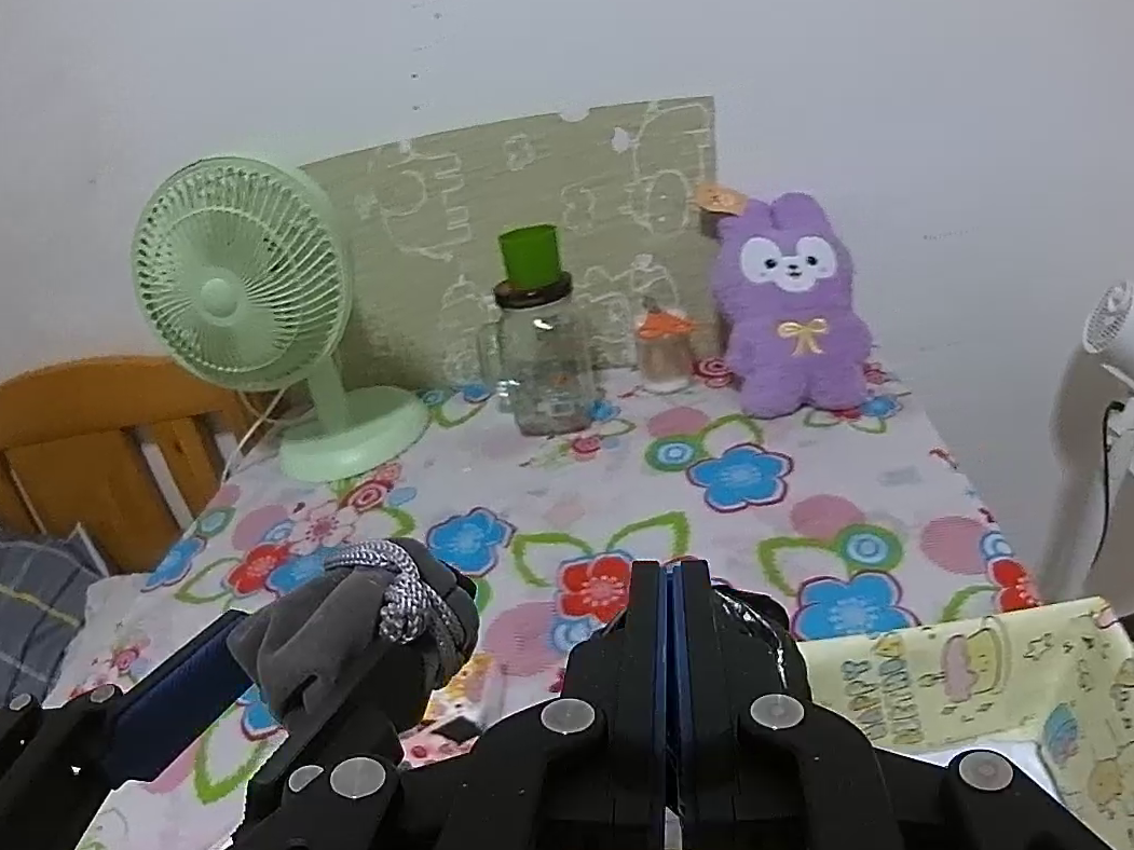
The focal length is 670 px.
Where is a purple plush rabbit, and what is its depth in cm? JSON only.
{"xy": [784, 270], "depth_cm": 58.6}
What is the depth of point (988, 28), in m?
0.553
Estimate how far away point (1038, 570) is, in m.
0.903
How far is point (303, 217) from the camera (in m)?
0.446
